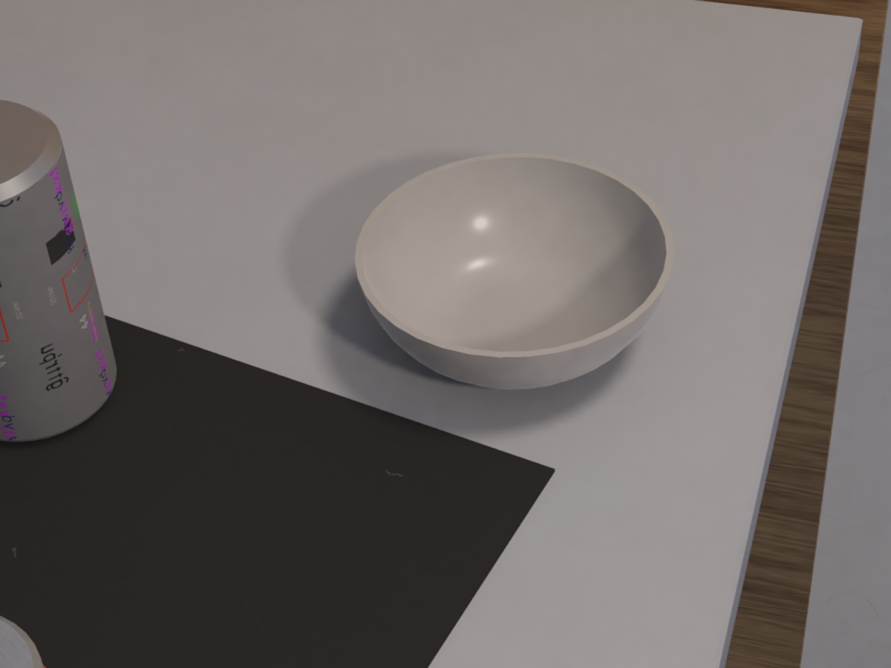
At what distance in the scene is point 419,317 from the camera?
0.733 metres

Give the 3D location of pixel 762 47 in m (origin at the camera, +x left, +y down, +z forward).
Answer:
(-0.156, -0.141, 0.880)

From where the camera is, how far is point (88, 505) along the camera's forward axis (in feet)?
2.214

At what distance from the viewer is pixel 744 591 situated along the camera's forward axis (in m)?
1.238

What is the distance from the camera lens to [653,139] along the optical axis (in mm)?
830

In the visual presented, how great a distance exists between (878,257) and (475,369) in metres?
1.379

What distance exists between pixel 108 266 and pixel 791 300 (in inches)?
11.55

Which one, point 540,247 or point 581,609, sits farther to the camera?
point 540,247

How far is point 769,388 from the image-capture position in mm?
704

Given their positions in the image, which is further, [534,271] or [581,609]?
[534,271]

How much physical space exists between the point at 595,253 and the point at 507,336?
54 millimetres

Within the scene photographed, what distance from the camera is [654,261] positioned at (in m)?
0.717

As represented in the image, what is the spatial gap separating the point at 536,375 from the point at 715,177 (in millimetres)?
182

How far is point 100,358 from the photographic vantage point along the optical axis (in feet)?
2.295

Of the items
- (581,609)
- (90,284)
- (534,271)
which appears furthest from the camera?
(534,271)

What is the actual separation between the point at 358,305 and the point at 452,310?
4.1cm

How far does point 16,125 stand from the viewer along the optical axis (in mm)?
649

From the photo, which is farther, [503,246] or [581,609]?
[503,246]

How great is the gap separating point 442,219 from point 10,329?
191mm

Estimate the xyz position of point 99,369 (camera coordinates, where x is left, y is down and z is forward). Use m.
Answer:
(0.135, 0.014, 0.700)

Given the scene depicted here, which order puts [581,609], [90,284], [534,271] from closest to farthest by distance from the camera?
[581,609], [90,284], [534,271]

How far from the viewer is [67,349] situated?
2.224 ft

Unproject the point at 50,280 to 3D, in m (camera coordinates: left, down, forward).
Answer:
(0.145, -0.019, 0.655)
